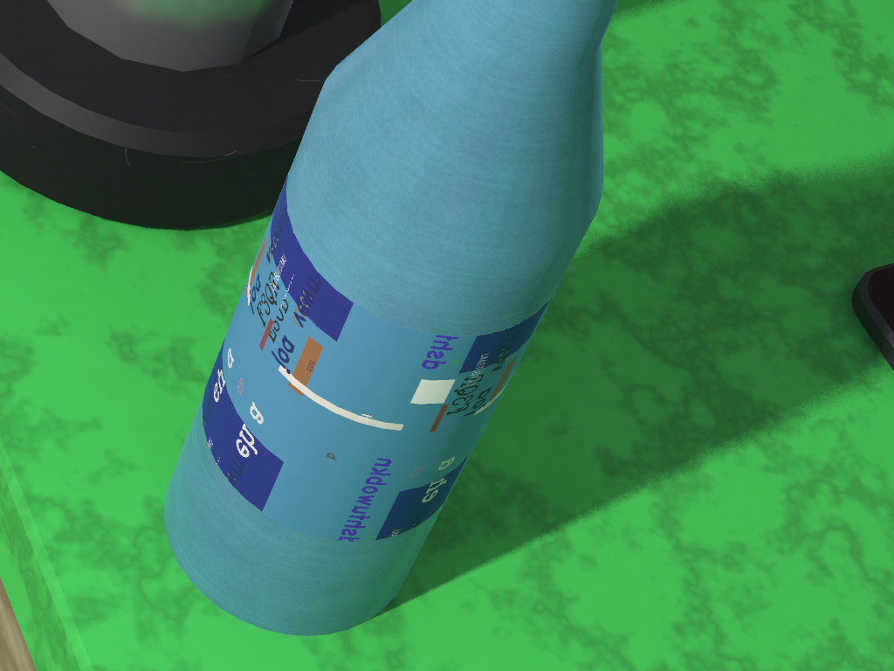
How far is the surface at (100, 204) from me, looking through this camera? A rough figure will do. Say it as you would aloud.

seventy centimetres

In this image, is the surface at (138, 33) over 30 centimetres away from the camera? Write 1 for yes and 0 for no.

1

If I'm looking through this camera, how far away is the surface at (363, 410)? A rough figure will do. Say it as you would aloud.

fifty-eight centimetres

Let me know the depth of the surface at (702, 36). A rough figure will do. Say it as you would aloud.

eighty-one centimetres

What's the depth of the surface at (382, 252) in this frame? A rough figure will do. Say it as you would aloud.

fifty-five centimetres

Say the depth of the surface at (318, 460). A rough figure will do. Say it as you would aloud.

sixty centimetres

depth from camera for the surface at (409, 156)
A rough figure will do. Say it as you would aloud.

fifty-four centimetres

